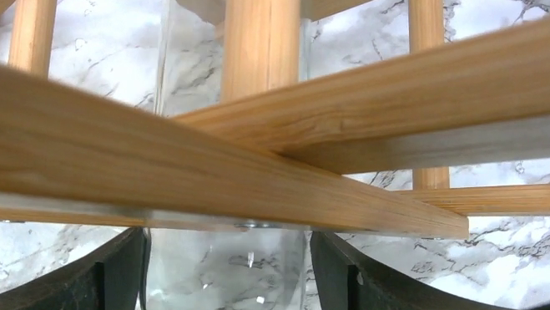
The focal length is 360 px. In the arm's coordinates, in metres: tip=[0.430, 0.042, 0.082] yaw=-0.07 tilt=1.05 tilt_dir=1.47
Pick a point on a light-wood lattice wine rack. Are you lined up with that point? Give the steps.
Light-wood lattice wine rack: pixel (17, 149)
Where the gripper would land if lowered straight down: (229, 235)
Error right in the image ≈ -0.024 m
Error up in the image ≈ 0.002 m
Image right, in the arm's axes = (cos(yaw), sin(yaw)) = (cos(-0.07), sin(-0.07)) = (0.998, -0.070)
Image up, in the arm's axes = (-sin(yaw), cos(yaw)) = (0.070, 0.998)
Move = error right × image right + error up × image up = -0.024 × (0.998, -0.070) + 0.002 × (0.070, 0.998) = (-0.024, 0.004) m
Goal = tip + move = (0.430, 0.042) + (-0.024, 0.004) = (0.406, 0.046) m
Length of the move = √((-0.024)² + 0.004²) = 0.024 m
Lined up (within 0.02 m)? 0.024 ≥ 0.02, so no
